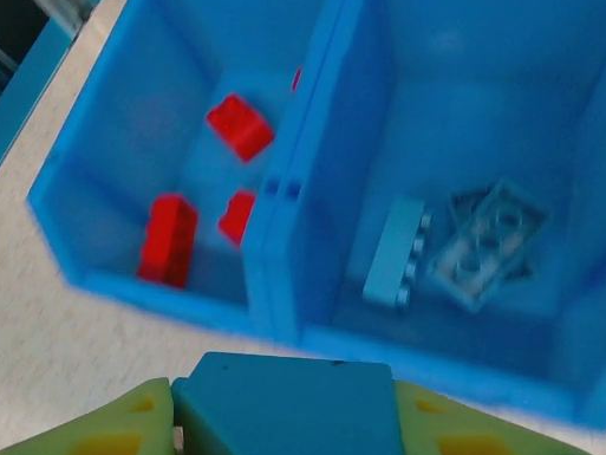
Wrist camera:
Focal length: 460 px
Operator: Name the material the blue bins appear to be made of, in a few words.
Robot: Smooth plastic
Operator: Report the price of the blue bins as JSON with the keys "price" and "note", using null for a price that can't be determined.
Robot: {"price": null, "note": "The price can't be told from the photo."}
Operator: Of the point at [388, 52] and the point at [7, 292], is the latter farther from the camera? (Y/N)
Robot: Y
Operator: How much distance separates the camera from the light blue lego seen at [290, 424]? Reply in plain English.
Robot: 7.3 centimetres, roughly.
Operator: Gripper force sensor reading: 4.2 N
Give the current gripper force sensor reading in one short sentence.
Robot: The gripper force sensor reads 4.2 N.
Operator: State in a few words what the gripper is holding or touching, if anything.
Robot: A teal-blue block-like object
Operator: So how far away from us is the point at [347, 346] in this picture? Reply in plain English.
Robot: Around 23.6 centimetres.
